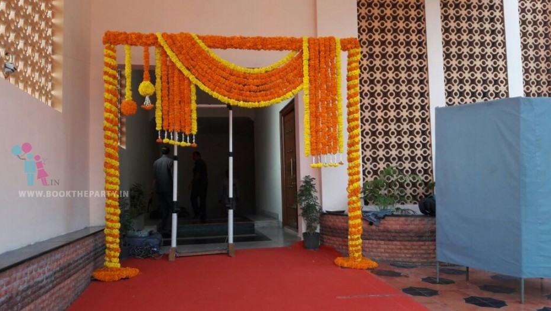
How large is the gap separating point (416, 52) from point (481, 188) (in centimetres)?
303

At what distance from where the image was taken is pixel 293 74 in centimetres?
488

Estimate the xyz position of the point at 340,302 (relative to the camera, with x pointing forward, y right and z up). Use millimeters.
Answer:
(3508, 565, -1276)

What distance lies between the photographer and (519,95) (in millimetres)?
6285

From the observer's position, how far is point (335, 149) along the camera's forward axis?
488 centimetres

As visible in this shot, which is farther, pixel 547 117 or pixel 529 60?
pixel 529 60

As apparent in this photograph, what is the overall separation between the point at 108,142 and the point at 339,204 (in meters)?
3.34

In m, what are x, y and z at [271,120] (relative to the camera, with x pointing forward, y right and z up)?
(9.30, -0.09, 0.80)

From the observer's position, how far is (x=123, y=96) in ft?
21.6

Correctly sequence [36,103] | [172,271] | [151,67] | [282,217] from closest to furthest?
[36,103], [172,271], [151,67], [282,217]

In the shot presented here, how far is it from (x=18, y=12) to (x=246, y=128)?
9.83m

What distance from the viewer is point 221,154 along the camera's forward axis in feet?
45.7

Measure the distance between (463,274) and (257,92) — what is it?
124 inches

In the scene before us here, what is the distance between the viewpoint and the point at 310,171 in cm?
620

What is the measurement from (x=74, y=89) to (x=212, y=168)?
912cm

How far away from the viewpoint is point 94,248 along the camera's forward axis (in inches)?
174

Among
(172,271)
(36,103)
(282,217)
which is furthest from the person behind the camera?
(282,217)

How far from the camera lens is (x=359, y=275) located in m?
4.45

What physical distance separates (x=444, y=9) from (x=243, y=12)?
10.3ft

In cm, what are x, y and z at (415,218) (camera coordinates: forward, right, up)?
(513, 177, -80)

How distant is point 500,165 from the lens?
3764 mm

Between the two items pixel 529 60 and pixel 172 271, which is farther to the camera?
pixel 529 60

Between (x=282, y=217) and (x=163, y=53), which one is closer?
(x=163, y=53)
